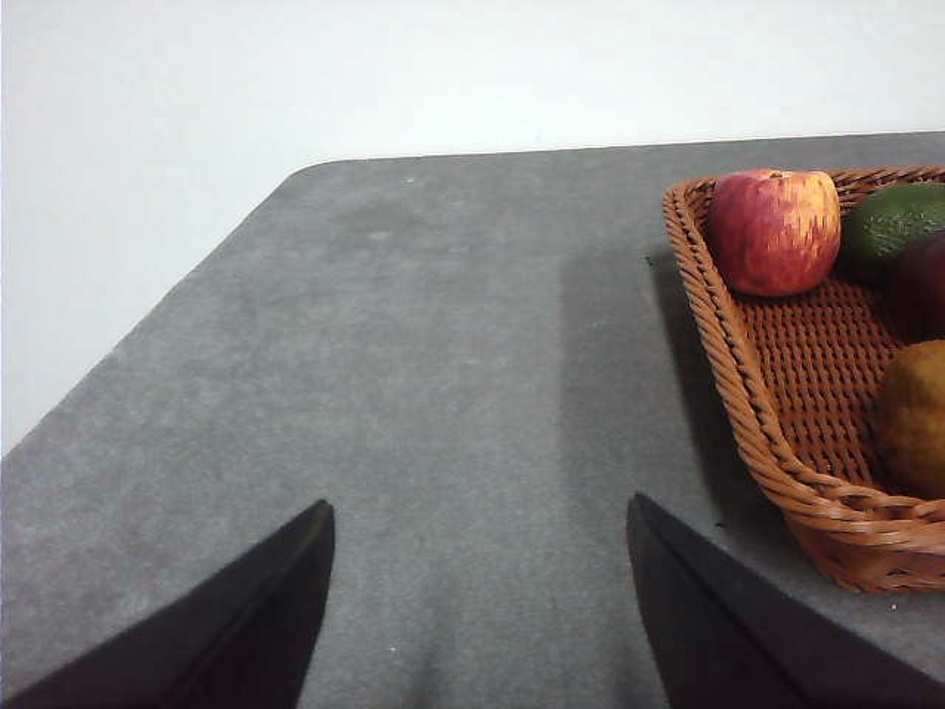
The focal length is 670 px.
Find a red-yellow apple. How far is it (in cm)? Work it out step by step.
Pixel: (772, 240)
Edges: (772, 169), (772, 296)
Apparent span = 296 - 169 = 127 px
Real span ≈ 6.9 cm
Depth = focal length · real span / apparent span = 670 · 6.9 / 127 = 36.4 cm
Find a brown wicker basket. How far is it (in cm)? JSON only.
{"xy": [799, 362], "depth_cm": 33.5}
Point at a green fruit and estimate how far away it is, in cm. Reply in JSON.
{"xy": [897, 214], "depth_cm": 36.4}
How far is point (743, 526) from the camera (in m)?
0.264
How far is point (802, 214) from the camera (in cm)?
35.1
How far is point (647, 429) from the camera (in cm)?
31.9
